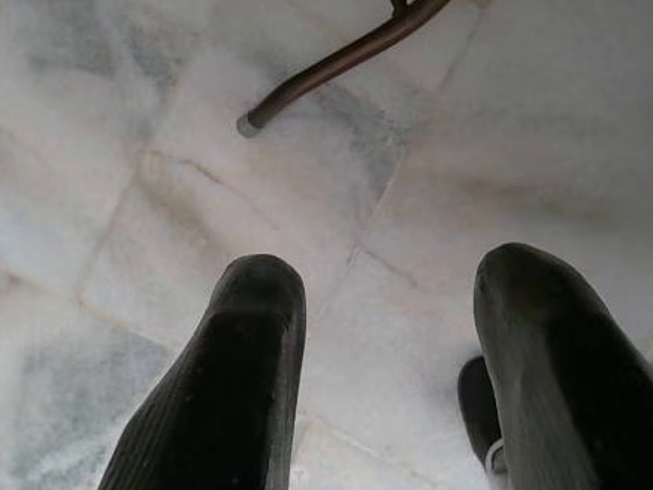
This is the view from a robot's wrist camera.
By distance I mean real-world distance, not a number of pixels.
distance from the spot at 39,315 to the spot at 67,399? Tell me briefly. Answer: Approximately 10.4 cm.
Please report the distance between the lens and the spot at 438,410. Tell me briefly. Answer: The spot at 438,410 sits about 65.5 cm away.
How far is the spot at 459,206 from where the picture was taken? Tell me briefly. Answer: Approximately 67.3 cm.
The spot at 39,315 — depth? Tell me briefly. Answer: Depth: 75.0 cm.
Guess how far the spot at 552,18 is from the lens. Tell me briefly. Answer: 67.5 cm.
